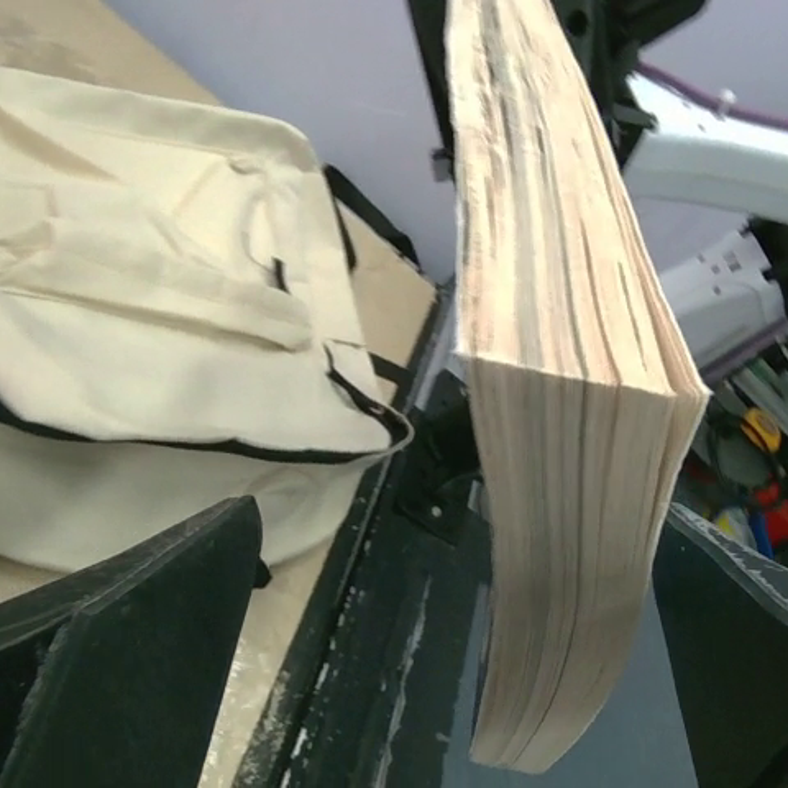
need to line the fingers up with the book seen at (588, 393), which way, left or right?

Right, I think.

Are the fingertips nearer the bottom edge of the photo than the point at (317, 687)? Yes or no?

No.

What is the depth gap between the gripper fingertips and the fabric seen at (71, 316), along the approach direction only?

About 24.1 centimetres along the axis.

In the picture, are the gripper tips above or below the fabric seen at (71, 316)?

The gripper tips appear below the fabric seen at (71, 316) in the picture.

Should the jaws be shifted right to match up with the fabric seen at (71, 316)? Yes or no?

no

